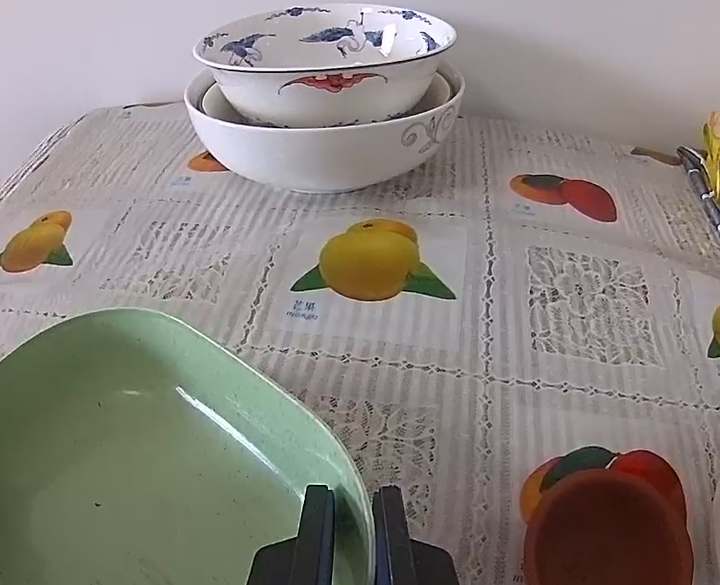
How far from the camera would you say the spot at pixel x=552, y=76 is? I need it in centimetres. Leave out the unit.

43.5

What is the depth value of the spot at pixel x=495, y=166? I need it in centimetres. Leave out the unit.

39.2

The spot at pixel x=35, y=494 — depth? I need it in centimetres. Leave out the unit.

13.9

I want to know how far the spot at pixel x=486, y=64 is from the camera. I need it in centimetres. Leave out the unit.

44.1

dist the spot at pixel x=368, y=169 to the spot at pixel x=188, y=460? I need it in centimetres. Leave out the unit.

22.2

I'd like to know the distance between the spot at pixel x=495, y=166 and the spot at pixel x=35, y=494. I need it in centimetres. Leave out the unit.

36.9

